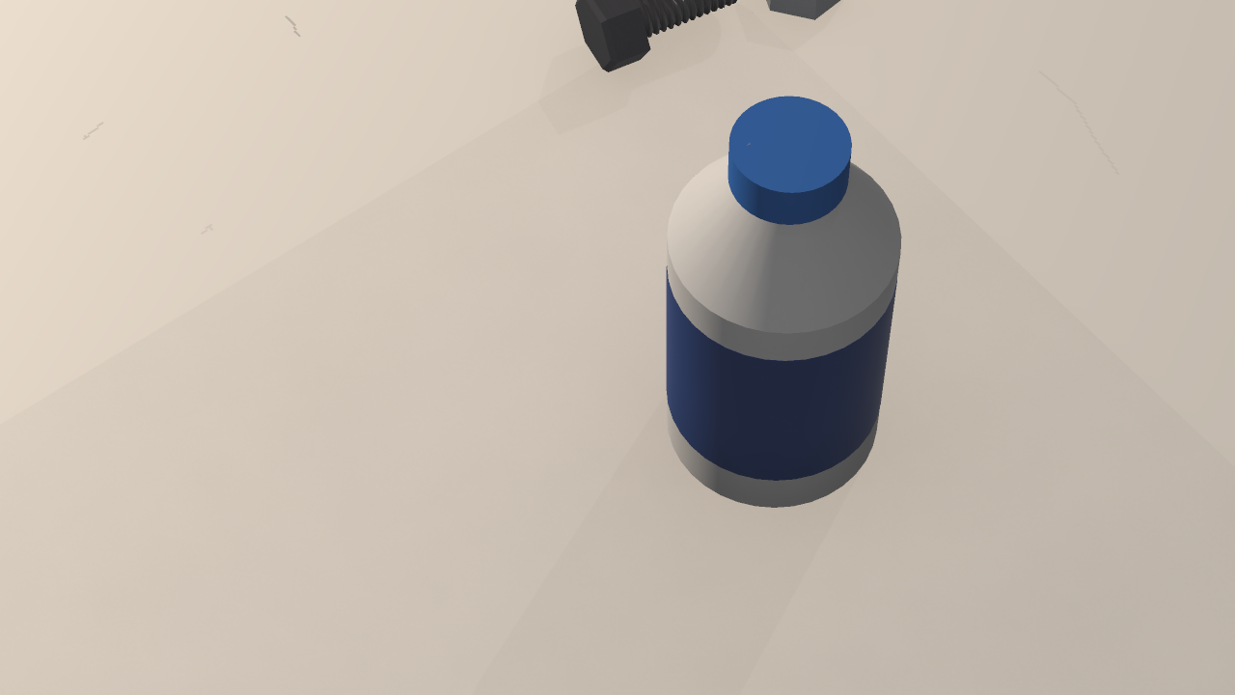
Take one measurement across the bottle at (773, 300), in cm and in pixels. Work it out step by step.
Physical size ~ 5.8 cm
Edge pixels: (667, 300), (894, 302)
Size in pixels = sqrt((894 - 667)**2 + (302 - 300)**2) = 227 px
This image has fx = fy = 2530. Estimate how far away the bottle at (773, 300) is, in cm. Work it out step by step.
Distance = focal length * physical size / size in pixels = 2530 * 5.8 / 227 = 64.6 cm
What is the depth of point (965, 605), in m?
0.689
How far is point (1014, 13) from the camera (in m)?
0.806
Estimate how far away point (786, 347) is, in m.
0.639
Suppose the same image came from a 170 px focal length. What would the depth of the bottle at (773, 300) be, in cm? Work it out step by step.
Distance = focal length * physical size / size in pixels = 170 * 5.8 / 227 = 4.3 cm
